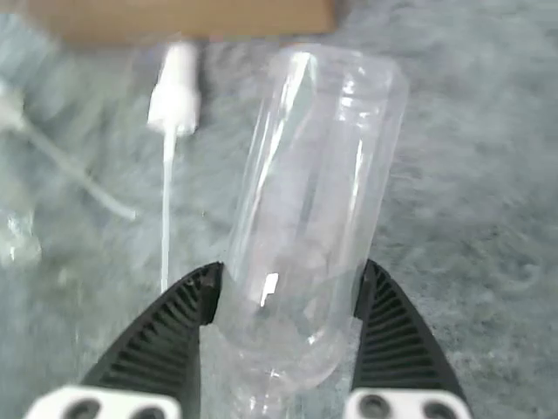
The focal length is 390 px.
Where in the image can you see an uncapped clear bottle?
[307,192]

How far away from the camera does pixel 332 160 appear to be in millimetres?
142

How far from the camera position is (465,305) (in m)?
0.17

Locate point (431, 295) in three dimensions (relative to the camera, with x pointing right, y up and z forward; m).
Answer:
(0.065, -0.038, 0.178)

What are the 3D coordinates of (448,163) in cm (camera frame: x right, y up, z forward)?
(7.6, 2.2, 18.4)

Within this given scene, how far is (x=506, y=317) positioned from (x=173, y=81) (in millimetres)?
191

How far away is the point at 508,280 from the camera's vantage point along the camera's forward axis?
17.3 centimetres

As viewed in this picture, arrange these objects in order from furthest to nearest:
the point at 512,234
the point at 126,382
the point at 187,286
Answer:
the point at 512,234 → the point at 187,286 → the point at 126,382

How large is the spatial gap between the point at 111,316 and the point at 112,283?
0.055 feet

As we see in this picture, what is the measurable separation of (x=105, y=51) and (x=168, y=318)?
18.6 cm

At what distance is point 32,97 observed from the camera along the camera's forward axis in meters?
0.23

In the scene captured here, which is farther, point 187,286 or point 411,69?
point 411,69

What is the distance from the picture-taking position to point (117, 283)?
206 mm

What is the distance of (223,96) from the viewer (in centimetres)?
20.9

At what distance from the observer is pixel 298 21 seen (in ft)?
0.63

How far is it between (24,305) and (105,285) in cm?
5.0

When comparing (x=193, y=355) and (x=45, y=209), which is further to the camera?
(x=45, y=209)

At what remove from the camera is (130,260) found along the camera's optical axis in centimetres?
20.7
